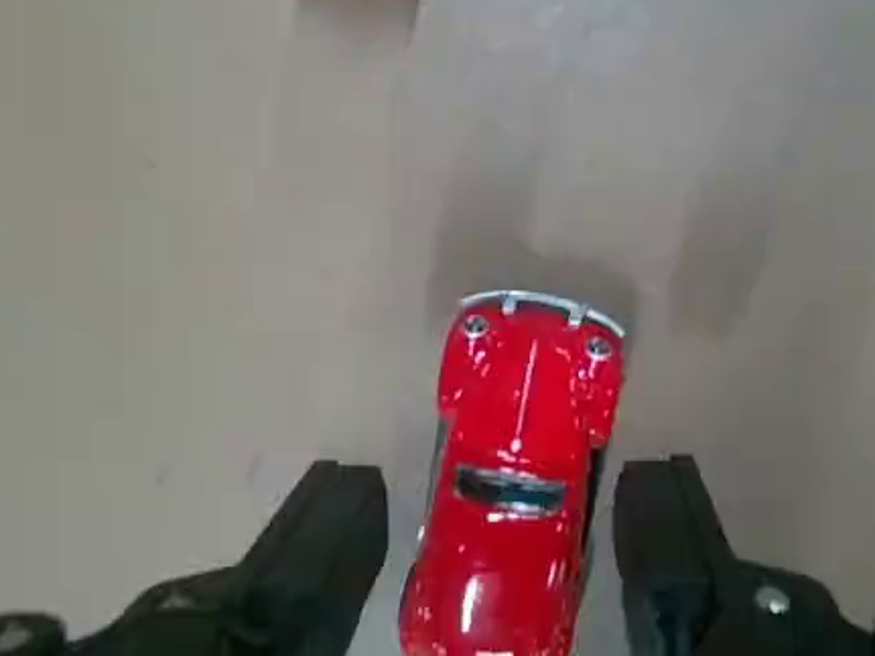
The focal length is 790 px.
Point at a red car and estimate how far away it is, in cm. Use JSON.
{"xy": [530, 380], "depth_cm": 15.8}
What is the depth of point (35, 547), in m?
0.228
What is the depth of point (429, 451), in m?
0.219
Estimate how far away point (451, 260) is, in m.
0.212
